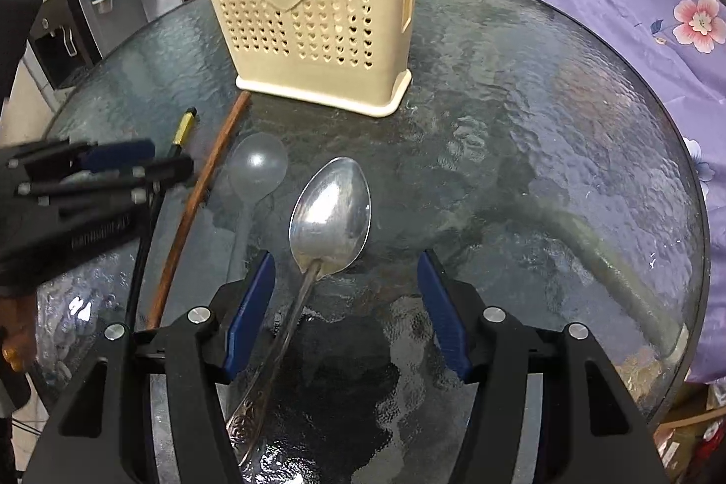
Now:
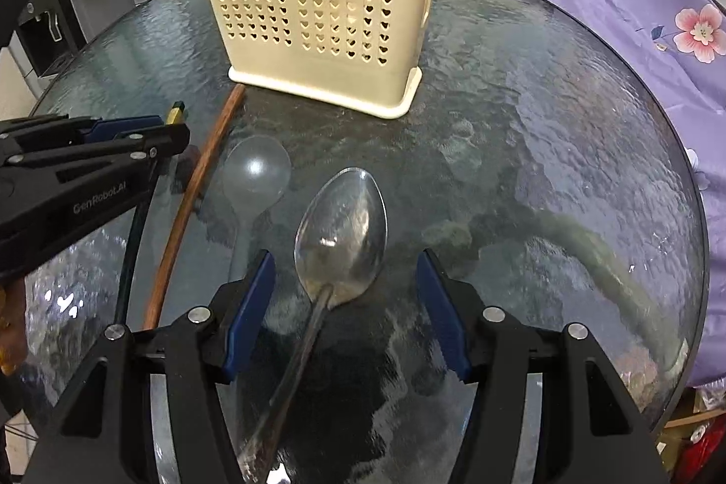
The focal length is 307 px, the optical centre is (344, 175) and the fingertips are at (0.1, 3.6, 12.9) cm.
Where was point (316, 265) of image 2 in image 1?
[308, 243]
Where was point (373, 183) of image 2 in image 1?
[359, 171]
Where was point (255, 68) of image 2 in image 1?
[258, 76]
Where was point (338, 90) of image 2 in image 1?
[332, 92]
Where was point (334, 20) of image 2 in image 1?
[323, 30]
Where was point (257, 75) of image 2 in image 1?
[261, 82]
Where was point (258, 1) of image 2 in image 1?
[258, 16]
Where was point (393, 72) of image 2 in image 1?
[380, 74]
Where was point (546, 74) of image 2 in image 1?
[540, 71]
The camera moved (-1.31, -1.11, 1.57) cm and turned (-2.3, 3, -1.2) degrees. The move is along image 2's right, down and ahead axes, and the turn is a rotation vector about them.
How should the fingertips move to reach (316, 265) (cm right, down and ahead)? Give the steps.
In image 1: (308, 243)
Lens distortion: small
With the camera's turn undone = (308, 243) rotated by (2.3, -3, 1.2) degrees = (291, 230)
Shift in y = 230 - 265 = -35 px
Pixels from centre = 230 - 175 = 55 px
Depth = (focal length · move down - pixels from centre · move ahead) / shift = (307 · (-1.11) - 55 · 1.57) / (-35) = (-340.77 - 86.35) / (-35) = -427.12 / (-35) = 12.2 cm
Right of the camera = (x - centre x) · depth / focal length = (316 - 344) · 12.2 / 307 = -1.1 cm
Down from the camera = (y - centre y) · depth / focal length = (265 - 175) · 12.2 / 307 = 3.6 cm
From the fingertips = (right, down, depth) - fingertips = (-1.1, 3.6, 12.2) - (0.1, 3.6, 12.9) = (-1.2, 0.0, -0.7) cm
Is that point where the fingertips would close? yes
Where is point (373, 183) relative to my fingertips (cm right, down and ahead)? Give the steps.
In image 1: (359, 171)
Lens distortion: small
With the camera's turn undone = (359, 171) rotated by (2.3, -3, 1.2) degrees = (343, 159)
Shift in x = 343 - 373 = -30 px
Pixels from centre = 343 - 344 = -1 px
Depth = (focal length · move right - pixels from centre · move ahead) / shift = (307 · (-1.31) - (-1) · 1.57) / (-30) = (-402.17 - (-1.57)) / (-30) = -400.6 / (-30) = 13.4 cm
Right of the camera = (x - centre x) · depth / focal length = (373 - 344) · 13.4 / 307 = 1.3 cm
Down from the camera = (y - centre y) · depth / focal length = (183 - 175) · 13.4 / 307 = 0.3 cm
From the fingertips = (right, down, depth) - fingertips = (1.3, 0.3, 13.4) - (0.1, 3.6, 12.9) = (1.2, -3.3, 0.5) cm
Is that point where the fingertips would close? no
